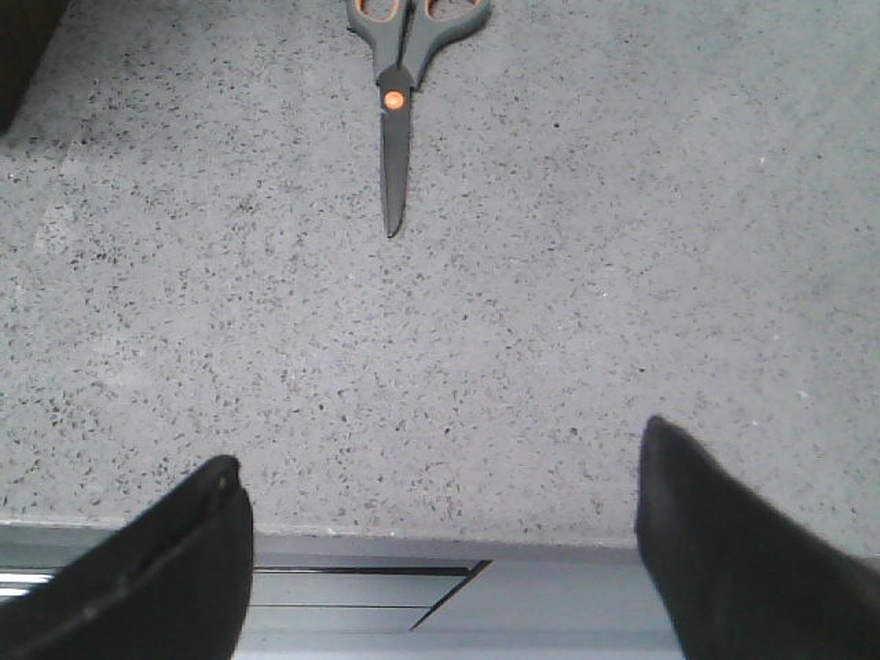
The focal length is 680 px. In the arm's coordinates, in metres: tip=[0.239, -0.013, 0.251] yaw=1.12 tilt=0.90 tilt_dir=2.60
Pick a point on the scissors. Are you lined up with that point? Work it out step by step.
Scissors: pixel (402, 55)
Going straight down, the gripper lands at: (410, 615)
Offset right in the image ≈ -0.007 m
Offset up in the image ≈ 0.278 m
Image right, in the arm's axes = (cos(yaw), sin(yaw)) = (cos(1.12), sin(1.12)) = (0.436, 0.900)
Image up, in the arm's axes = (-sin(yaw), cos(yaw)) = (-0.900, 0.436)
Move = offset right × image right + offset up × image up = -0.007 × (0.436, 0.900) + 0.278 × (-0.900, 0.436) = (-0.253, 0.115) m
Goal = tip + move = (0.239, -0.013) + (-0.253, 0.115) = (-0.014, 0.102) m
Length of the move = √((-0.253)² + 0.115²) = 0.278 m
Lined up (within 0.02 m)? 0.278 ≥ 0.02, so no
